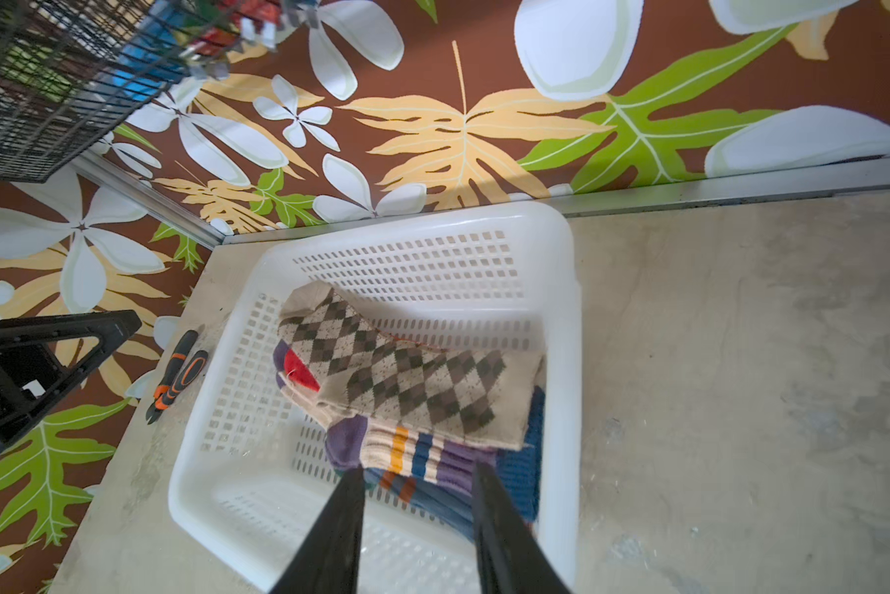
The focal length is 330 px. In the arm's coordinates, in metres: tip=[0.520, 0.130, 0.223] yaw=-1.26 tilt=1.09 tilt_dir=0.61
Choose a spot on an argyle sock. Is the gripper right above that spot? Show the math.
Argyle sock: at (454, 394)
Going straight down, the gripper lands at: (532, 501)
Offset right in the image ≈ -0.045 m
Offset up in the image ≈ 0.066 m
Image right, in the arm's axes = (cos(yaw), sin(yaw)) = (cos(-1.26), sin(-1.26)) = (0.306, -0.952)
Image up, in the arm's axes = (-sin(yaw), cos(yaw)) = (0.952, 0.306)
Move = offset right × image right + offset up × image up = -0.045 × (0.306, -0.952) + 0.066 × (0.952, 0.306) = (0.049, 0.063) m
Goal = tip + move = (0.520, 0.130) + (0.049, 0.063) = (0.569, 0.193) m
Length of the move = √(0.049² + 0.063²) = 0.080 m
Lined up (within 0.02 m)? 0.080 ≥ 0.02, so no
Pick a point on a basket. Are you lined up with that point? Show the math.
Basket: at (457, 279)
Going straight down, the gripper lands at: (532, 501)
Offset right in the image ≈ -0.043 m
Offset up in the image ≈ 0.174 m
Image right, in the arm's axes = (cos(yaw), sin(yaw)) = (cos(-1.26), sin(-1.26)) = (0.306, -0.952)
Image up, in the arm's axes = (-sin(yaw), cos(yaw)) = (0.952, 0.306)
Move = offset right × image right + offset up × image up = -0.043 × (0.306, -0.952) + 0.174 × (0.952, 0.306) = (0.152, 0.094) m
Goal = tip + move = (0.520, 0.130) + (0.152, 0.094) = (0.672, 0.224) m
Length of the move = √(0.152² + 0.094²) = 0.179 m
Lined up (within 0.02 m)? 0.179 ≥ 0.02, so no
